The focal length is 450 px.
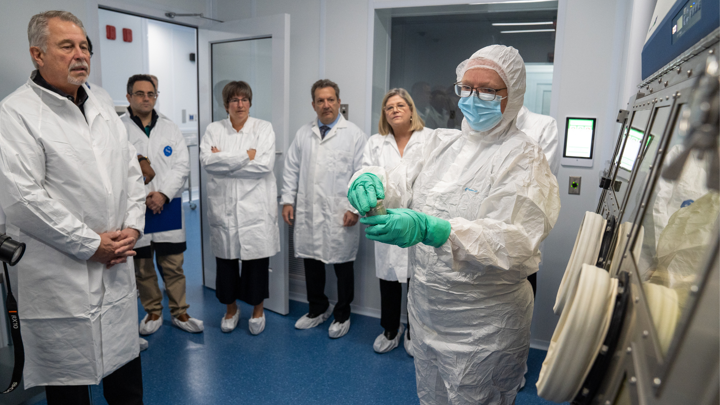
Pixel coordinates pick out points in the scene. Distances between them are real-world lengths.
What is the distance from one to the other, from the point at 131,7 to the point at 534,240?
8.72 feet

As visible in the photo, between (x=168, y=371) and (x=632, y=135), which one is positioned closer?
(x=632, y=135)

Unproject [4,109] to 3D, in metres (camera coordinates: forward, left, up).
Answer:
(1.41, 1.11, 0.29)

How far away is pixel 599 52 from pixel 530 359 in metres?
1.66

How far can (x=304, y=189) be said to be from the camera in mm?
2740

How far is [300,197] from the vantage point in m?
2.75

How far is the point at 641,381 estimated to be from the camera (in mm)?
579

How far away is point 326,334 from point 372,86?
1.55 metres

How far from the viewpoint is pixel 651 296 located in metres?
0.65

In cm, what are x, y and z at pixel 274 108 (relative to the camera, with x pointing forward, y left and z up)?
(281, 54, 58)

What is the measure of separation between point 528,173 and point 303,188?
5.82ft

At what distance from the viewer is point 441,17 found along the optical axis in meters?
2.80

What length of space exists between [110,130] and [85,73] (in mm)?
218

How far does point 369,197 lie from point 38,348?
1282 mm

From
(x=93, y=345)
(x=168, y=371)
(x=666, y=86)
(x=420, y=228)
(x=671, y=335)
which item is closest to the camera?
(x=671, y=335)

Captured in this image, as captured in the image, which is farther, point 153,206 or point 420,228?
point 153,206

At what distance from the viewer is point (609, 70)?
226 centimetres

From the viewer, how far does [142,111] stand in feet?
8.37

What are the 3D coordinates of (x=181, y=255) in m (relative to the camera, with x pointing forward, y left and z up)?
(2.75, 1.09, -0.33)

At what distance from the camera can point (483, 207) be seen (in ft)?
3.83

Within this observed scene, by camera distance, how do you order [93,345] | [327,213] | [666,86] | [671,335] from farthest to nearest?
[327,213] > [93,345] > [666,86] > [671,335]

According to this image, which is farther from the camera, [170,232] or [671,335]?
[170,232]

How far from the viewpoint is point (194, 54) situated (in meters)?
6.01
